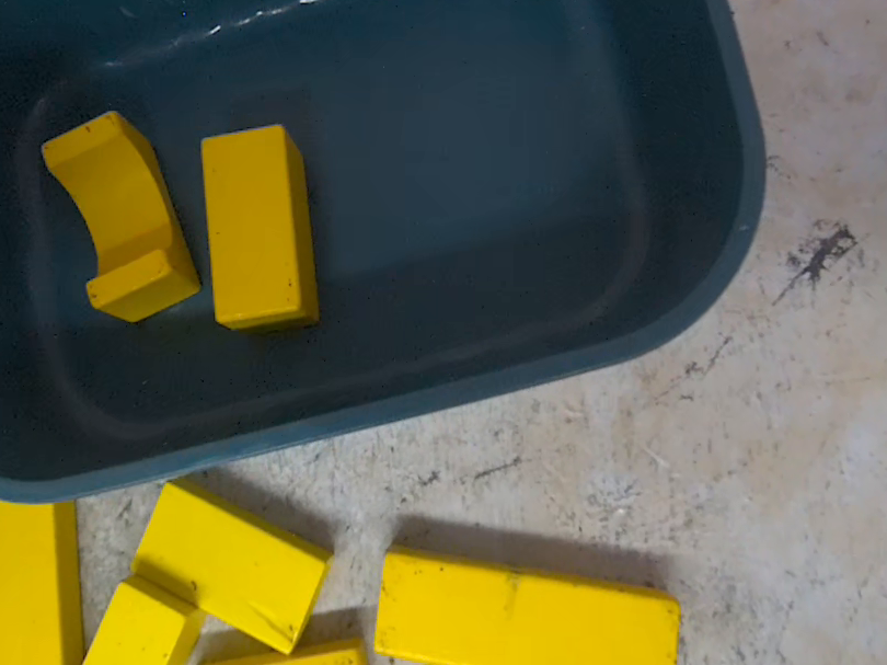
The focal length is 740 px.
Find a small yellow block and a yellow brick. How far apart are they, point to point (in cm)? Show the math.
Small yellow block: pixel (483, 618), depth ~ 22.8 cm
Yellow brick: pixel (242, 569), depth ~ 23.9 cm
Gap in the image plane ~ 7.7 cm
Depth gap = 23.9 - 22.8 = 1.1 cm
Straight-line distance = sqrt(gap in the image plane**2 + depth gap**2) = sqrt(7.7**2 + 1.1**2) = 7.8 cm
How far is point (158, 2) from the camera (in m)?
0.255
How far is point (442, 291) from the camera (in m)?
0.253
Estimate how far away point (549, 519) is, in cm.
24.4
